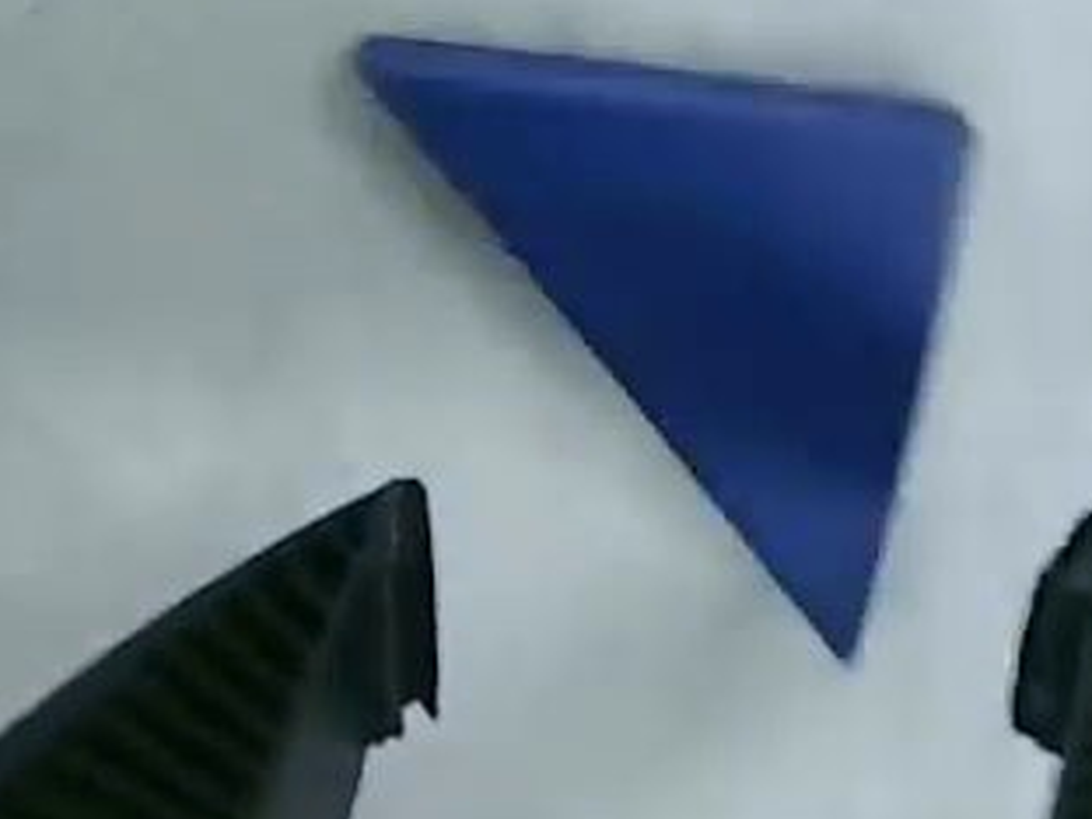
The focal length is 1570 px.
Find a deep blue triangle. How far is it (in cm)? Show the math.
Position in the image: (719, 278)
Edges: (596, 357), (911, 95)
Apparent size = sqrt((911 - 596)^2 + (357 - 95)^2) = 410 px
Physical size ≈ 3.1 cm
Distance = focal length * physical size / apparent size = 1570 * 3.1 / 410 = 11.9 cm
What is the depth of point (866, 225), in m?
0.120
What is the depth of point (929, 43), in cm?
12.0
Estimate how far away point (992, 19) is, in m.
0.119
